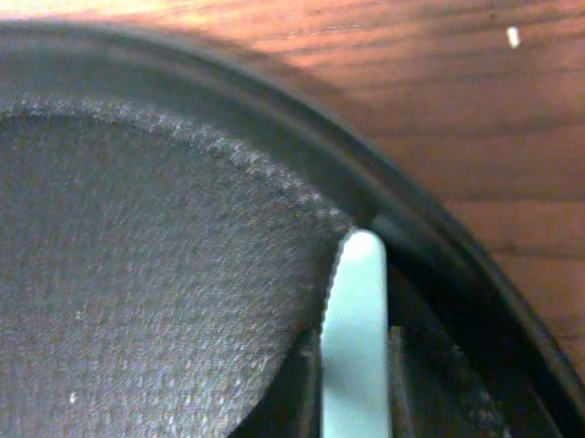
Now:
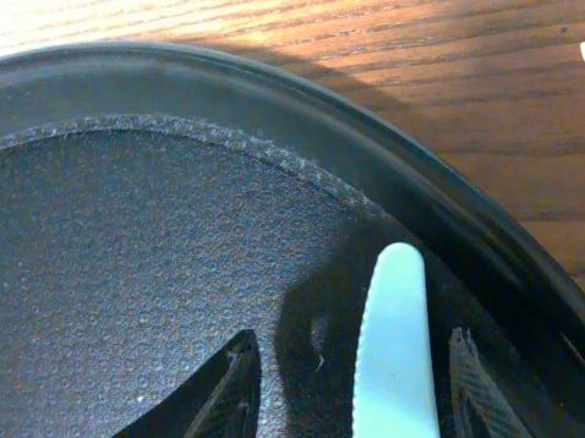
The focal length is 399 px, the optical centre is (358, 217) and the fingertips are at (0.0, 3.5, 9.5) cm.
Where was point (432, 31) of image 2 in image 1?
[367, 16]
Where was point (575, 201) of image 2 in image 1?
[502, 181]
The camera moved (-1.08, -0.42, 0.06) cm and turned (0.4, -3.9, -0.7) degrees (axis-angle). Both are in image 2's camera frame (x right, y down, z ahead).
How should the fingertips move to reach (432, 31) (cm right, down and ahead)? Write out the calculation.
Same point in image 1: (367, 16)
Lens distortion: small
With the camera's turn undone = (367, 16) rotated by (-0.4, 3.9, 0.7) degrees = (397, 19)
Parallax in x = 397 - 432 = -35 px
Pixels from centre = 397 - 358 = 39 px
Depth = (focal length * move right - pixels from centre * move ahead) / parallax = (399 * (-1.08) - 39 * 0.06) / (-35) = (-430.92 - 2.34) / (-35) = -433.26 / (-35) = 12.4 cm
Right of the camera = (x - centre x) * depth / focal length = (432 - 358) * 12.4 / 399 = 2.3 cm
Down from the camera = (y - centre y) * depth / focal length = (31 - 217) * 12.4 / 399 = -5.8 cm
Offset = (right, down, depth) - fingertips = (2.3, -5.8, 12.4) - (0.0, 3.5, 9.5) = (2.3, -9.3, 2.9) cm
Would closing now pinch that exact spot? no
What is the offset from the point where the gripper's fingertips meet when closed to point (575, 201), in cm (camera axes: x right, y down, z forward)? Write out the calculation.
Same point in image 1: (502, 181)
Lens distortion: small
With the camera's turn undone = (502, 181) rotated by (-0.4, 3.9, 0.7) degrees = (534, 185)
Parallax in x = 534 - 575 = -41 px
Pixels from centre = 534 - 358 = 176 px
Depth = (focal length * move right - pixels from centre * move ahead) / parallax = (399 * (-1.08) - 176 * 0.06) / (-41) = (-430.92 - 10.56) / (-41) = -441.48 / (-41) = 10.8 cm
Right of the camera = (x - centre x) * depth / focal length = (575 - 358) * 10.8 / 399 = 5.9 cm
Down from the camera = (y - centre y) * depth / focal length = (201 - 217) * 10.8 / 399 = -0.4 cm
Offset = (right, down, depth) - fingertips = (5.9, -0.4, 10.8) - (0.0, 3.5, 9.5) = (5.9, -3.9, 1.3) cm
Would closing now pinch that exact spot? no
